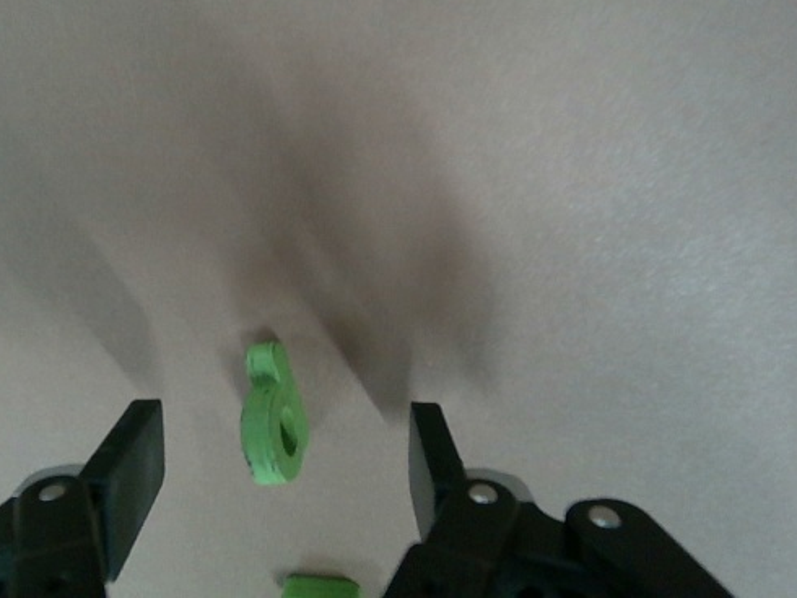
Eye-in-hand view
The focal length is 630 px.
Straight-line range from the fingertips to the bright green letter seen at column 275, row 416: 0.6 inches.
